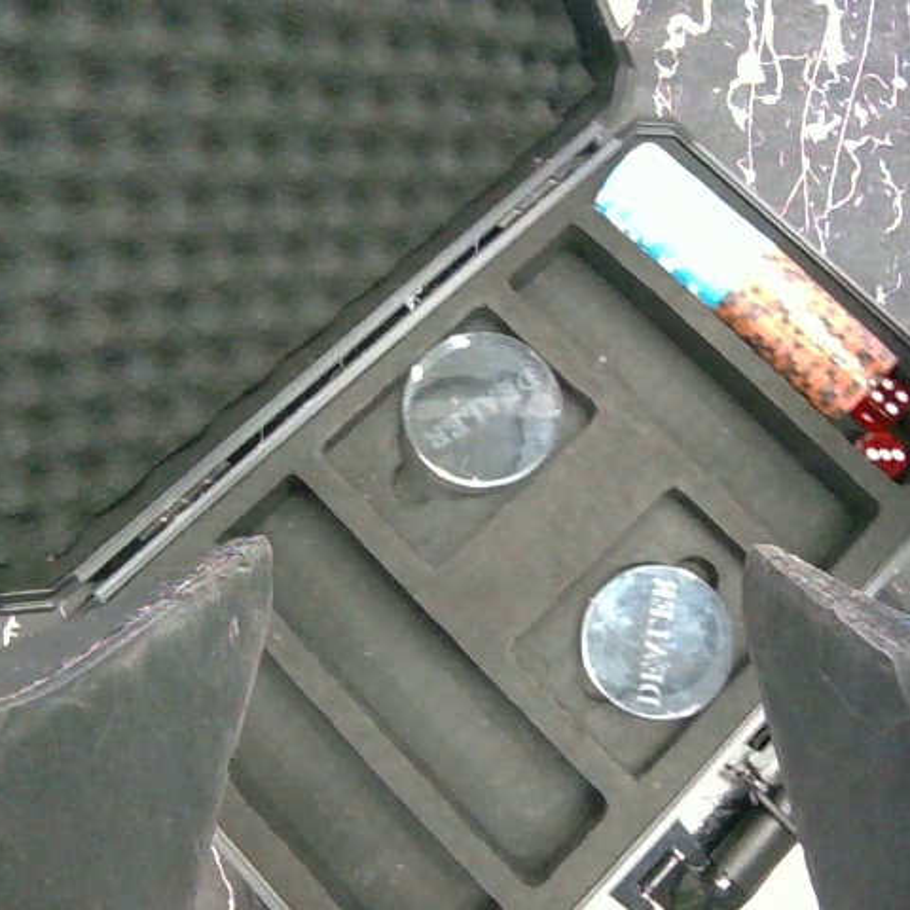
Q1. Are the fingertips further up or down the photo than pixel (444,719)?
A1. Up

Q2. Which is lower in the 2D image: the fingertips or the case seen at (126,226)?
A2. The fingertips

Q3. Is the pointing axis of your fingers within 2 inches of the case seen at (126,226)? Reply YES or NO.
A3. NO

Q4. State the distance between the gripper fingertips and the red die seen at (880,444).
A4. Approx. 9.2 inches

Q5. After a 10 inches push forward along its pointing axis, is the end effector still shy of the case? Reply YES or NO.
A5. NO

